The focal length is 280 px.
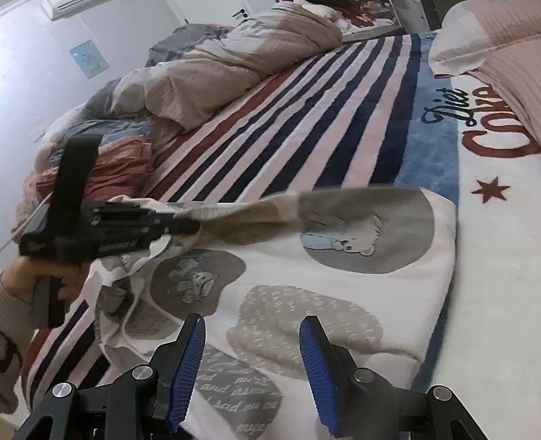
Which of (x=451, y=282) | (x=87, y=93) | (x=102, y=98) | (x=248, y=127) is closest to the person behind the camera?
(x=451, y=282)

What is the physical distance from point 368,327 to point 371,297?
26 mm

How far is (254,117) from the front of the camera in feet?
2.016

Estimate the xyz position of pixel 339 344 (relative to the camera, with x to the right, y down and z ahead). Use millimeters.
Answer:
(38, 66, 134)

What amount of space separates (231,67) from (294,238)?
0.721 metres

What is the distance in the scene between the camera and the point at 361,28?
1.290 m

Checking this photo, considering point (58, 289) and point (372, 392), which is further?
point (58, 289)

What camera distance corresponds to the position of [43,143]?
0.635 m

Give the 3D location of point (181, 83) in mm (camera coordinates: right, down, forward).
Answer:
(-241, -394, 684)

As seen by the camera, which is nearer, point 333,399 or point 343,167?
point 333,399

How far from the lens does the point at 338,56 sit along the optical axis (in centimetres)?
79.2

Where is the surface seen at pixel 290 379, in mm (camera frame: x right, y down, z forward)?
(13, 87, 134)

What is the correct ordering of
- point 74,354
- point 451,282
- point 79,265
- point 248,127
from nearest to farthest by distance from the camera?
point 451,282 < point 79,265 < point 74,354 < point 248,127

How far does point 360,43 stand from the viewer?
874mm

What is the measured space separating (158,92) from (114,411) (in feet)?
2.628

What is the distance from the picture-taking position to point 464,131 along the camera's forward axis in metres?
0.261

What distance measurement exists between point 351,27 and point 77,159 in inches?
69.76

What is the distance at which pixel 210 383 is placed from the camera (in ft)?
0.463

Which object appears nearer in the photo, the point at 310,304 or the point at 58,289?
the point at 310,304

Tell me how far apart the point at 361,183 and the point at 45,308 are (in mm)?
357

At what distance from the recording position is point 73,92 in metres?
1.867

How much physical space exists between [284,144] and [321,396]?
393 millimetres

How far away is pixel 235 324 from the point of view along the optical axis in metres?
0.191
